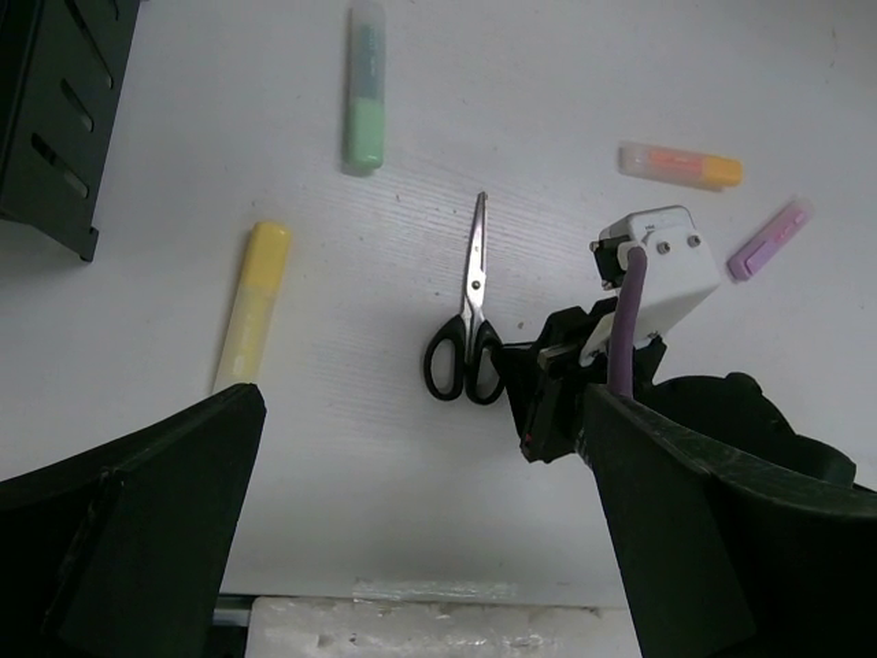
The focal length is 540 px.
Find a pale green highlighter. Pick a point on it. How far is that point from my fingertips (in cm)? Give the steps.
Where the fingertips would meet: at (421, 395), depth ≈ 14.9 cm
Pale green highlighter: at (363, 96), depth ≈ 35.9 cm
Forward = object depth - fingertip depth = 35.9 - 14.9 = 21.0 cm
Right of the fingertips ≈ -4.7 cm
Down from the fingertips ≈ -17.8 cm
Total distance = √(forward² + right² + down²) = √(21.0² + (-4.7)² + (-17.8)²) = 27.9 cm
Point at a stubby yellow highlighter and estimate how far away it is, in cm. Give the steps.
Position in the image: (254, 302)
Opposite edges: (233, 305), (271, 314)
Size in the image = √((271 - 233)² + (314 - 305)²) = 39 px
Physical size ≈ 2.4 cm
Depth = focal length · physical size / size in the image = 540 · 2.4 / 39 = 33.2 cm
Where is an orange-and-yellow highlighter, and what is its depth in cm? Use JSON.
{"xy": [681, 165], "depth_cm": 45.1}
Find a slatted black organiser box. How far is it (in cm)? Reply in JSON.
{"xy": [55, 124], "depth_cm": 22.9}
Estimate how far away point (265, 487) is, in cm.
34.1
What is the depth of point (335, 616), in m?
0.35
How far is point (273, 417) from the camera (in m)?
0.34
